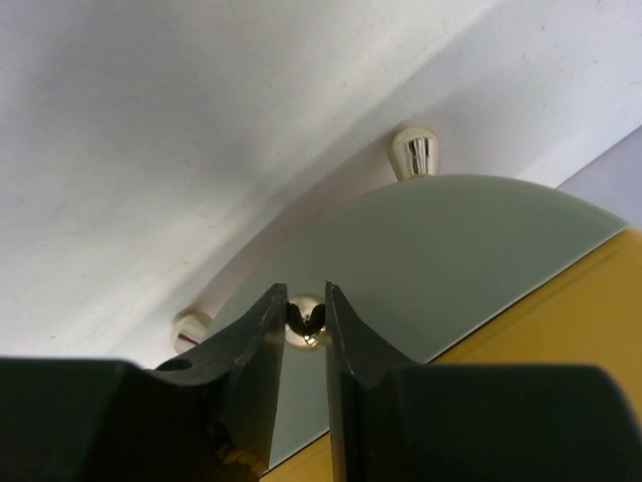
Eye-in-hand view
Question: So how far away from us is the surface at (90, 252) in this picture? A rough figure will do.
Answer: 6 in.

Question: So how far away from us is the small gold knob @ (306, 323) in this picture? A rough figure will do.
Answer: 6 in.

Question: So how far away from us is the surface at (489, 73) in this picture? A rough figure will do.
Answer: 7 in.

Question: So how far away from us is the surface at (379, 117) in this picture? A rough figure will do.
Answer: 7 in.

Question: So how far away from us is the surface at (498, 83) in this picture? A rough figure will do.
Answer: 8 in.

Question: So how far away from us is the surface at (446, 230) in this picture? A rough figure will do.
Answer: 6 in.

